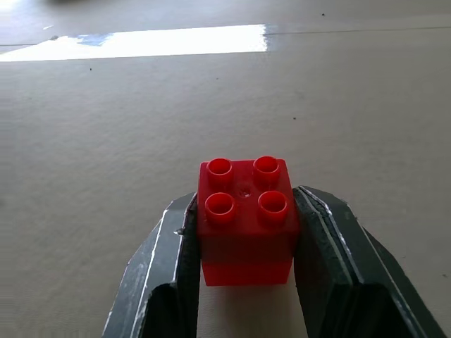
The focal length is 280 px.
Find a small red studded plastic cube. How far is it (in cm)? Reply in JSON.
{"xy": [244, 220], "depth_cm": 8.0}
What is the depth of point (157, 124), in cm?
18.1
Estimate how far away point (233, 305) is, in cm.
10.1
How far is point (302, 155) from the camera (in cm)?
14.7
